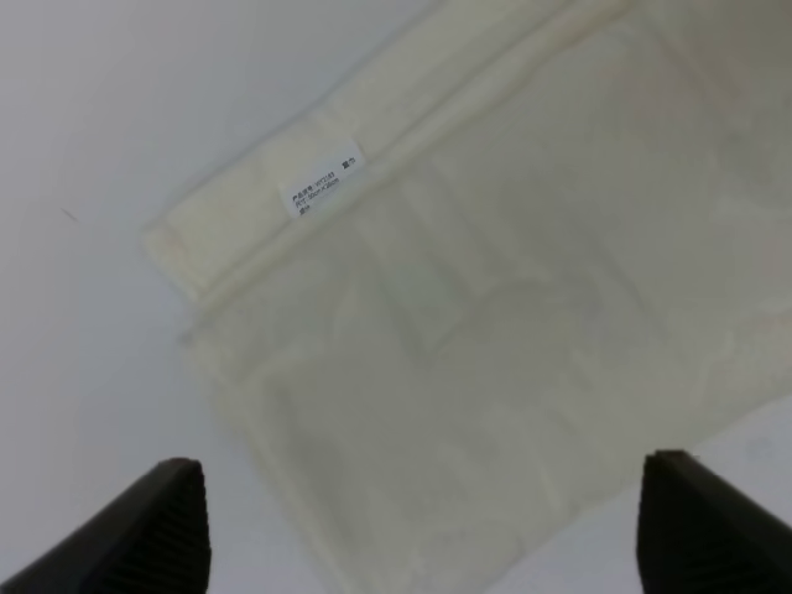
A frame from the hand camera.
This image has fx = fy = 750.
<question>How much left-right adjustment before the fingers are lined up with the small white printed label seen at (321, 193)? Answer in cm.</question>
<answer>About 2.8 cm left.</answer>
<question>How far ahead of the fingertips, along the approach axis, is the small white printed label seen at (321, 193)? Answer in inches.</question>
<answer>Approx. 4.9 in.</answer>
